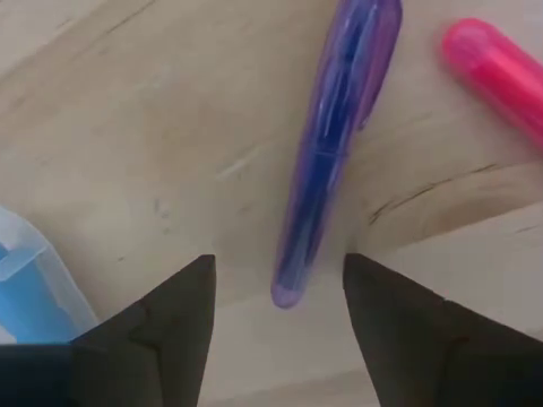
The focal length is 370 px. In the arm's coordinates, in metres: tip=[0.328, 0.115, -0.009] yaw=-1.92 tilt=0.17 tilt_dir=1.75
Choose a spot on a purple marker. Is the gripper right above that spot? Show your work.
Purple marker: pixel (367, 24)
Where the gripper would land: (284, 268)
Error right in the image: about 0.016 m
Error up in the image: about 0.065 m
Image right, in the arm's axes = (cos(yaw), sin(yaw)) = (cos(-1.92), sin(-1.92)) = (-0.342, -0.940)
Image up, in the arm's axes = (-sin(yaw), cos(yaw)) = (0.940, -0.342)
Move = error right * image right + error up * image up = 0.016 * (-0.342, -0.940) + 0.065 * (0.940, -0.342) = (0.056, -0.037) m
Target = tip + move = (0.328, 0.115) + (0.056, -0.037) = (0.384, 0.078) m
Length of the move = sqrt(0.056^2 + (-0.037)^2) = 0.067 m
Lined up (within 0.02 m)? 0.067 >= 0.02, so no
